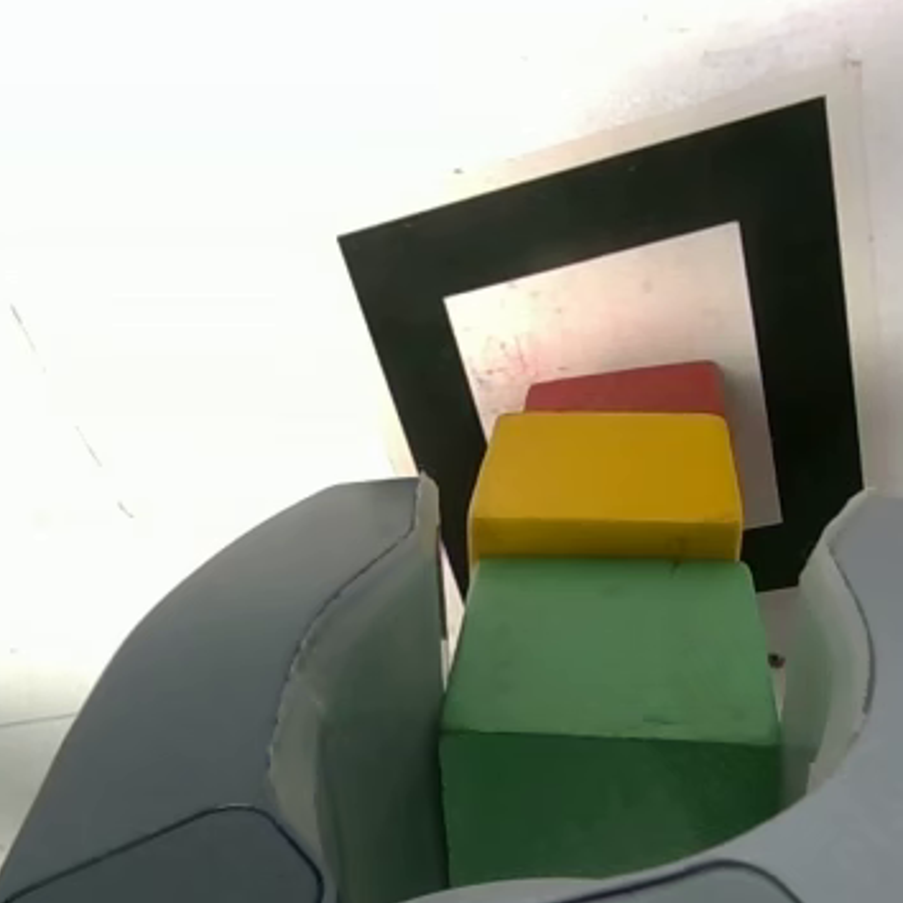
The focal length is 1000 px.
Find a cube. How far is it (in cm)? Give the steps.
Location: (684, 386)
Edges: (529, 389), (720, 389)
Size in pixels = 720 − 529 = 191 px
Physical size ≈ 4.0 cm
Depth = focal length × physical size / size in pixels = 1000 × 4.0 / 191 = 20.9 cm
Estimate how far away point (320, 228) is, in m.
0.207
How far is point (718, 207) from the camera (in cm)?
19.3
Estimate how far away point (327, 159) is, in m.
0.199
